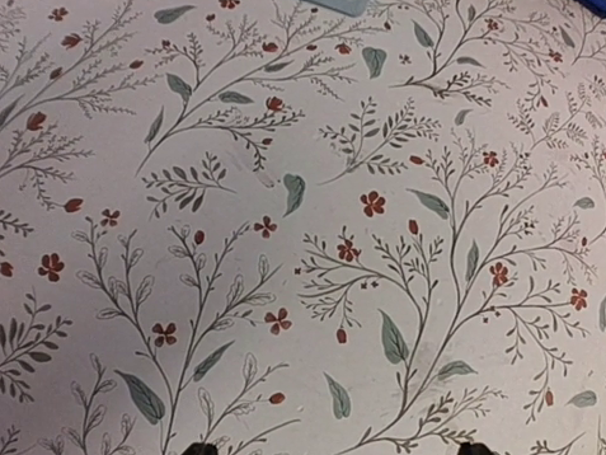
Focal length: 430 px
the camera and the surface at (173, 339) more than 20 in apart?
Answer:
no
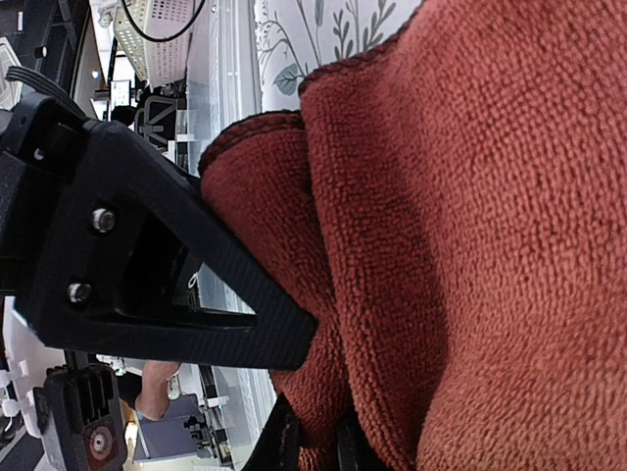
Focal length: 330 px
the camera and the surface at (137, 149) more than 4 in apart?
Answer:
no
